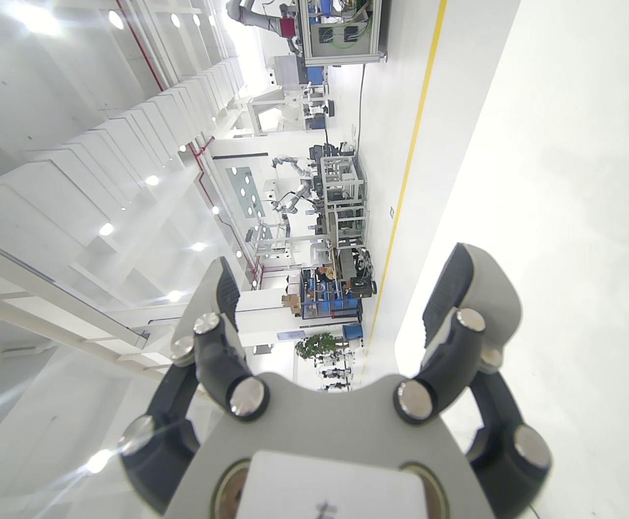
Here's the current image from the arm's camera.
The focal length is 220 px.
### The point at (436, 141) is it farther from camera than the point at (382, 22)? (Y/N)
N

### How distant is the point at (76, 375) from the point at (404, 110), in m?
The distance of the point at (404, 110) from the point at (76, 375) is about 6.46 m.

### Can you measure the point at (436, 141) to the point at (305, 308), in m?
The straight-line distance between the point at (436, 141) and the point at (305, 308) is 4.92 m.

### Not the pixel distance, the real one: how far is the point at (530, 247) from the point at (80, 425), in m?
The distance separating the point at (530, 247) and the point at (80, 425) is roughly 6.41 m.

